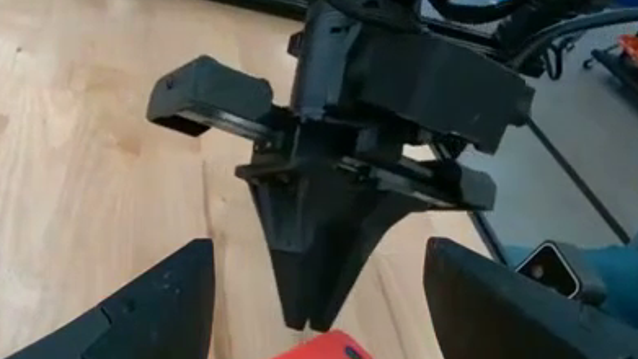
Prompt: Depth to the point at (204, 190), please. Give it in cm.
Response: 37.4

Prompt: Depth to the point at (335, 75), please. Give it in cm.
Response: 22.5

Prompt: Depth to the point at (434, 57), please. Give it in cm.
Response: 19.5

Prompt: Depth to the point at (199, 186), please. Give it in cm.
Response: 37.5

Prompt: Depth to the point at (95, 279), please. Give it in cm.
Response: 28.7

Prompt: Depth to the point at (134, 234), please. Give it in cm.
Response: 32.1

